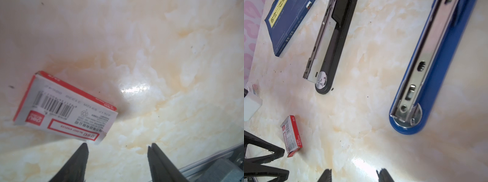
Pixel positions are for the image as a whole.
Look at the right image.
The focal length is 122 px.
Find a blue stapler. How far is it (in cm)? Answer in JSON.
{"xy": [426, 73], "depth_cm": 10.3}
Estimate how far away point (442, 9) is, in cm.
10.1
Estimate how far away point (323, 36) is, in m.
0.18
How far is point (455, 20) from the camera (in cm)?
10.6
